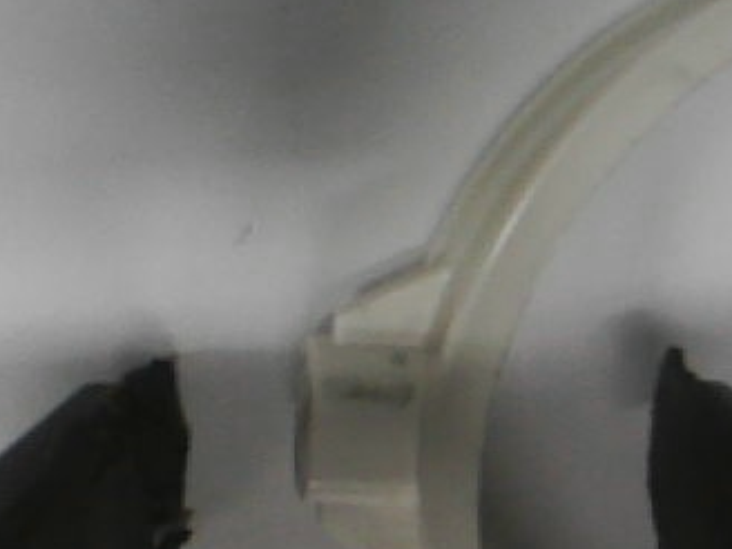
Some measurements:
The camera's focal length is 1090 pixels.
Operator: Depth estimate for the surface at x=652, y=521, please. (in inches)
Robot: 5.5 inches
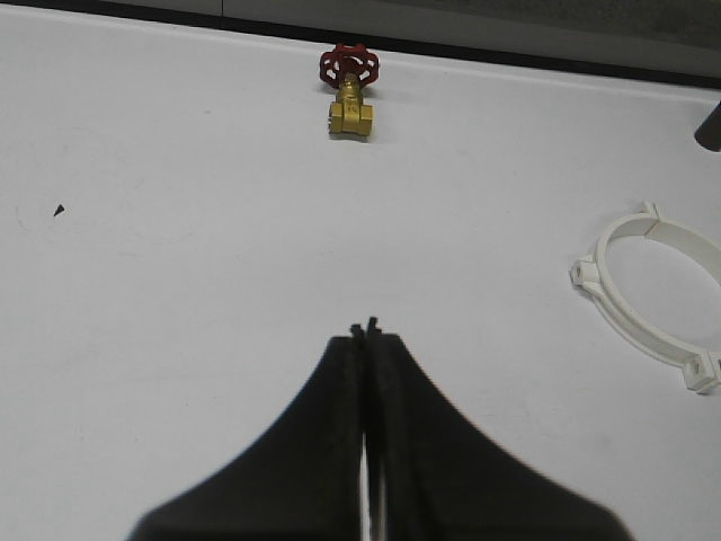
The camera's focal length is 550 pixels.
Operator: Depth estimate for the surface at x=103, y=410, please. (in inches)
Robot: 11.8 inches
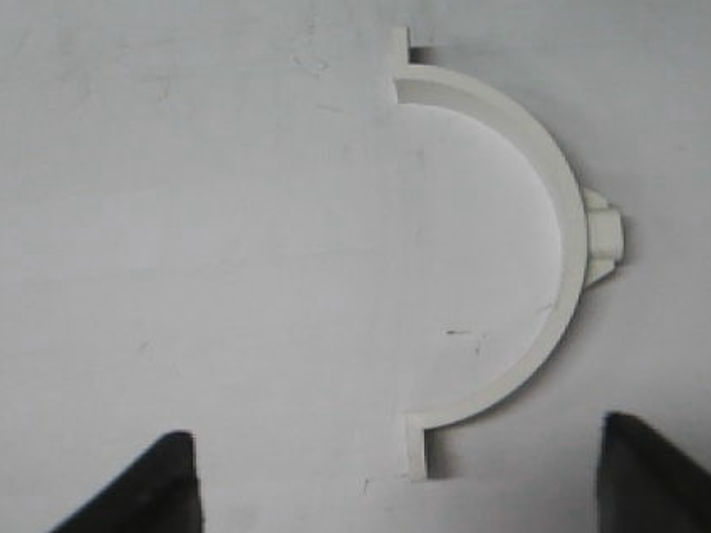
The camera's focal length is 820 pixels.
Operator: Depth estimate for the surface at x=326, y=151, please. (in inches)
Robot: 11.8 inches
